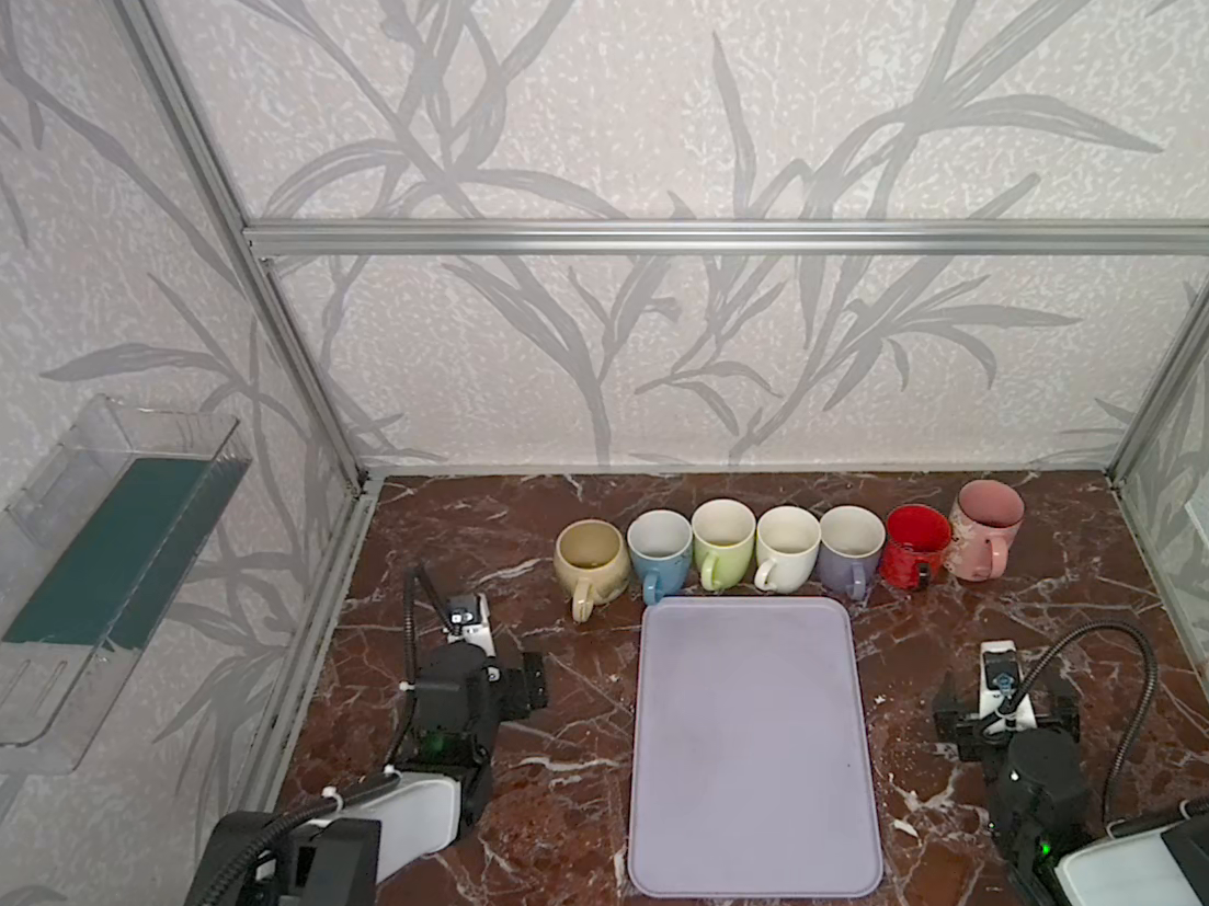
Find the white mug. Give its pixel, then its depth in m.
(787, 537), 1.076 m
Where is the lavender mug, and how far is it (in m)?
(852, 536), 1.079 m
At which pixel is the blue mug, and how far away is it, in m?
(659, 540), 1.064 m
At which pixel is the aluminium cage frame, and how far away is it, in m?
(265, 239), 0.959 m
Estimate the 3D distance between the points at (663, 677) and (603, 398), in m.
0.43
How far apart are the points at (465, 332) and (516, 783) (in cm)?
59.7
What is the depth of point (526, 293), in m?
1.04
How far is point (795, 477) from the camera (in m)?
1.25
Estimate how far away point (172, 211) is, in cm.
86.8
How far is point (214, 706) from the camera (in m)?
0.94
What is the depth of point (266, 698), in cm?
104.6
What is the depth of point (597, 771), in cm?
93.6
